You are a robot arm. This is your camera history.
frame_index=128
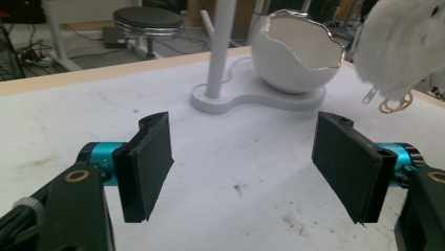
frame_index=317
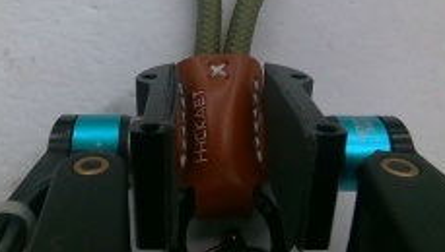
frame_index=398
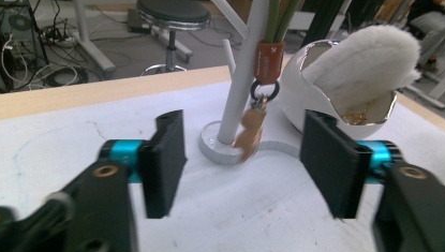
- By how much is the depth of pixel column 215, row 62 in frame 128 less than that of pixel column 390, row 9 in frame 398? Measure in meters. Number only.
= 3.205
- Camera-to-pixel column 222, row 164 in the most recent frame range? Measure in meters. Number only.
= 0.255
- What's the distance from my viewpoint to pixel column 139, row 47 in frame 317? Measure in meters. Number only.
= 0.119
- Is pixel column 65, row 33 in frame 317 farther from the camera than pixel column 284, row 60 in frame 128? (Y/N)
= N
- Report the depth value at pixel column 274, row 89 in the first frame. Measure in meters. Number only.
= 0.356
